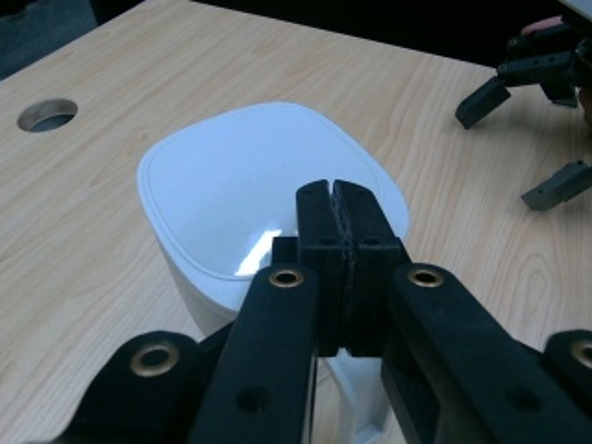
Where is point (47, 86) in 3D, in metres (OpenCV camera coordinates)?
(-0.236, -0.129, 0.381)

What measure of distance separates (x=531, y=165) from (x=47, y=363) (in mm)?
341

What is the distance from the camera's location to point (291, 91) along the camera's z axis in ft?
1.222

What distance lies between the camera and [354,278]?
8.4 cm

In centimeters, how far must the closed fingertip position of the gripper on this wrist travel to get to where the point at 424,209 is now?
17.8

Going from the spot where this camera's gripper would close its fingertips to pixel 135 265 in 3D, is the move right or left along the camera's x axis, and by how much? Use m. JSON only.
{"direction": "left", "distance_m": 0.109}

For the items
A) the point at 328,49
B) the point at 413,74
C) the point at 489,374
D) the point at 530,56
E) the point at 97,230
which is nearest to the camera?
the point at 489,374

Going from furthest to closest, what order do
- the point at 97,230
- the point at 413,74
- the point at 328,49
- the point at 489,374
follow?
1. the point at 328,49
2. the point at 413,74
3. the point at 97,230
4. the point at 489,374

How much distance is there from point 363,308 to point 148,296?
0.177m

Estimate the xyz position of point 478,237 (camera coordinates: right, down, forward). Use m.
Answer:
(0.117, 0.010, 0.256)

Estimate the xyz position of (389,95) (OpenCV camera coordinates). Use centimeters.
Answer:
(8.6, -11.6, 36.6)

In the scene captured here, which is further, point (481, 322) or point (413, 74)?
point (413, 74)

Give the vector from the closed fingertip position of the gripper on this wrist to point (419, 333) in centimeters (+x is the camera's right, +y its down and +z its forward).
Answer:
(0.9, 1.6, -4.6)

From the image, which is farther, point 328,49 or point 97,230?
point 328,49

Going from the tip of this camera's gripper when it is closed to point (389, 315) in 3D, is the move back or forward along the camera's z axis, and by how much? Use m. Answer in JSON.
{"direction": "back", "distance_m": 0.030}

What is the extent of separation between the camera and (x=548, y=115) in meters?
0.342

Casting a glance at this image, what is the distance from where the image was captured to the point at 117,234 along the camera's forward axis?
0.262m

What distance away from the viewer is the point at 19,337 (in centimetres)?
21.6

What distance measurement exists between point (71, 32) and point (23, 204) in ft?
5.943

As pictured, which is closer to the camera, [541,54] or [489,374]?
[489,374]

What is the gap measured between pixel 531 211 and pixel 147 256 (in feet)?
0.836

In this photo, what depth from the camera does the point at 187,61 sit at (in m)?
0.409

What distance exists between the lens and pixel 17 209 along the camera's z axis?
277 mm

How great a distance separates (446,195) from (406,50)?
21.4 cm

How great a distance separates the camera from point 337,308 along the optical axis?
87 millimetres

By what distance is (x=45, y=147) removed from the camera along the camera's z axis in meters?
0.321

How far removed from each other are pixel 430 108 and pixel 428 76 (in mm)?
53
